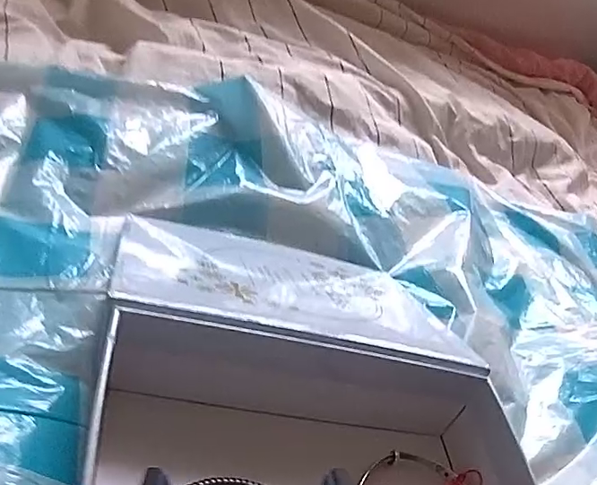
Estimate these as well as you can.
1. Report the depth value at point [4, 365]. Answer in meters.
about 0.199m
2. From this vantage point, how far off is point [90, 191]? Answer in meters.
about 0.328m
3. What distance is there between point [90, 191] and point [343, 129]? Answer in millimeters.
about 259mm
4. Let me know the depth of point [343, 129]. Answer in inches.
about 20.1in
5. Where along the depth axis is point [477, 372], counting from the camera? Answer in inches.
about 9.9in
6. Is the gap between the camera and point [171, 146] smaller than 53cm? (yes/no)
yes
